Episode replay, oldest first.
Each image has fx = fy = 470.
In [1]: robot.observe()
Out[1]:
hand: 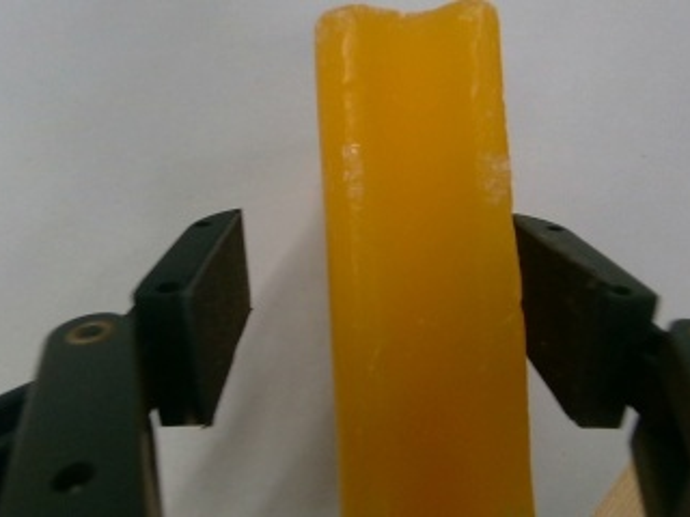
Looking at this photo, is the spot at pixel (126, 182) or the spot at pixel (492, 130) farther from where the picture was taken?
The spot at pixel (126, 182).
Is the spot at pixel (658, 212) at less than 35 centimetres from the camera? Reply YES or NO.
YES.
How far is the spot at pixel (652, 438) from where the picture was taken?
7.0 centimetres.
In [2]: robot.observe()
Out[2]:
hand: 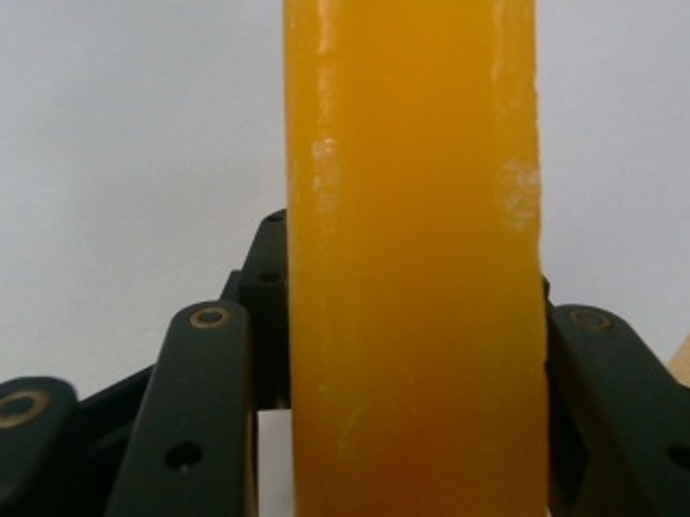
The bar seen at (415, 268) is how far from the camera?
6.9 centimetres.
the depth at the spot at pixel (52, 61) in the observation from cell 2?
14.9 centimetres.
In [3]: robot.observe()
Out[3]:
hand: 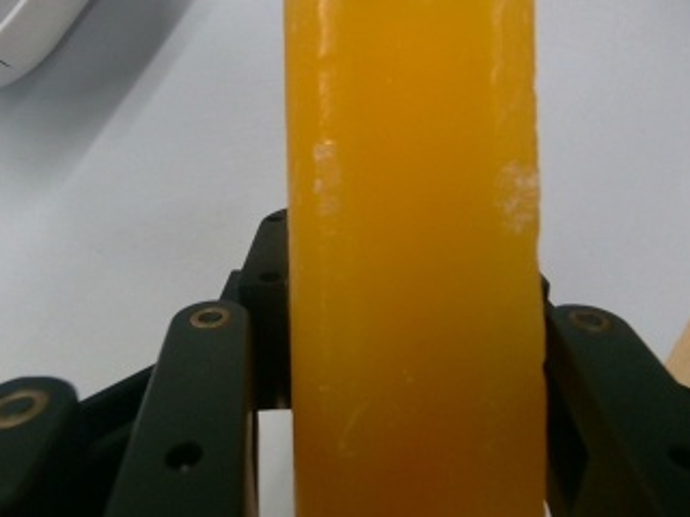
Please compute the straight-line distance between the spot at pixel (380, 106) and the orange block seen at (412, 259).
2.3 centimetres.
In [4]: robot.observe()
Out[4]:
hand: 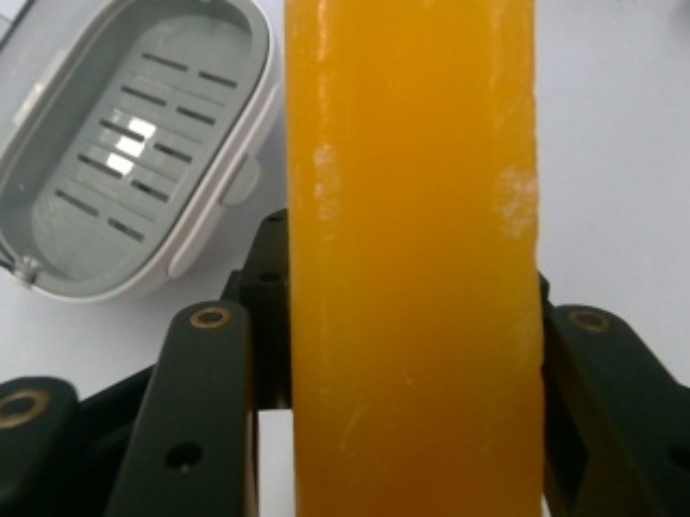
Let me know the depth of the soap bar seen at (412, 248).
6.9 centimetres.
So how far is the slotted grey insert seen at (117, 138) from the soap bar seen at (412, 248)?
15.5 centimetres.
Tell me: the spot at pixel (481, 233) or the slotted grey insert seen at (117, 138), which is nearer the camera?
The spot at pixel (481, 233).
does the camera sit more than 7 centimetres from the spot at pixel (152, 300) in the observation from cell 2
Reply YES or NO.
YES.
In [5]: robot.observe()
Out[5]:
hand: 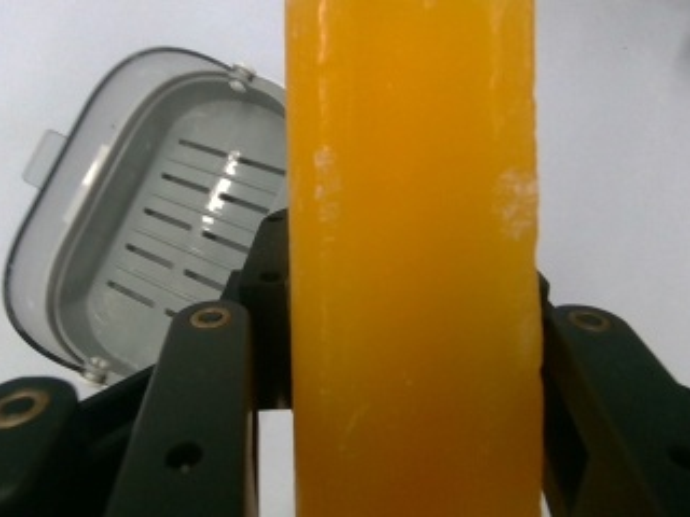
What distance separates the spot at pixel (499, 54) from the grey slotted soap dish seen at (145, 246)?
16.0 centimetres.
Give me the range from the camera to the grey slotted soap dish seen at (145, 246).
18.8 centimetres.
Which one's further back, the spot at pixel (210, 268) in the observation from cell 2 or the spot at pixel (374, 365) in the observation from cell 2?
The spot at pixel (210, 268) in the observation from cell 2.
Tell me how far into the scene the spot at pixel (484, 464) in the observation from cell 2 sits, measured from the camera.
7.0 centimetres.
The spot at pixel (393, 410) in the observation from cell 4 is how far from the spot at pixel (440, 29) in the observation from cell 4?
5.7 centimetres.
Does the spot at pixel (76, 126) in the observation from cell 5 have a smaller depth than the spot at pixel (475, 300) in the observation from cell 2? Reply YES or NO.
NO.
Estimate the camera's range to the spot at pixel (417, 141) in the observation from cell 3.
6.8 centimetres.
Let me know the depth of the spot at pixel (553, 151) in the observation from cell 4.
21.2 centimetres.
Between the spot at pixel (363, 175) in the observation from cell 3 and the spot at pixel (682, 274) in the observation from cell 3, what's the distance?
18.8 centimetres.
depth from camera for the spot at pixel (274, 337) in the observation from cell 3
8.6 centimetres.
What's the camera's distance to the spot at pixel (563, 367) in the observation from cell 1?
8.2 centimetres.
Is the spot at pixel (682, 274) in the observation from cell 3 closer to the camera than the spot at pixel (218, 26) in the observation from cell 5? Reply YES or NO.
YES.
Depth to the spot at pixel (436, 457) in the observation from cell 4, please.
6.9 centimetres.
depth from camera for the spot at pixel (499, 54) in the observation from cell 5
7.0 centimetres.
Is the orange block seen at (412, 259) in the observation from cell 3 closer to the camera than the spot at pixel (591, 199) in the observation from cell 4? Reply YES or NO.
YES.
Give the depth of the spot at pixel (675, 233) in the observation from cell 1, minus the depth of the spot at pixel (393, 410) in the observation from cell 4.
7.3 centimetres.
